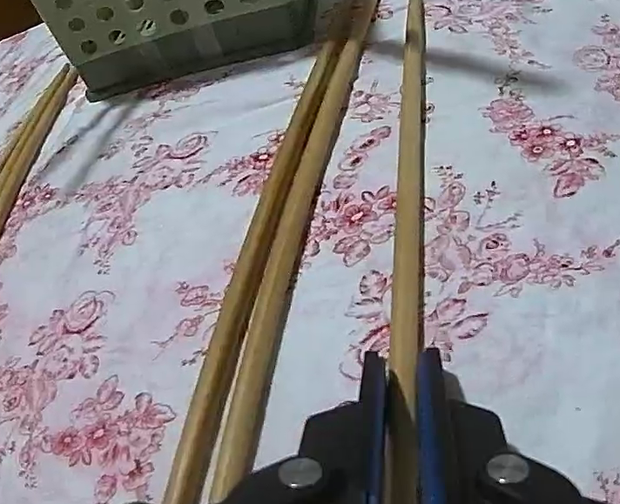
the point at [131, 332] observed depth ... 16.7 centimeters.
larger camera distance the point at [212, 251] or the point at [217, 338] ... The point at [212, 251].
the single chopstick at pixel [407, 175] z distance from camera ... 17.2 centimeters.
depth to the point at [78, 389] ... 15.9 centimeters.
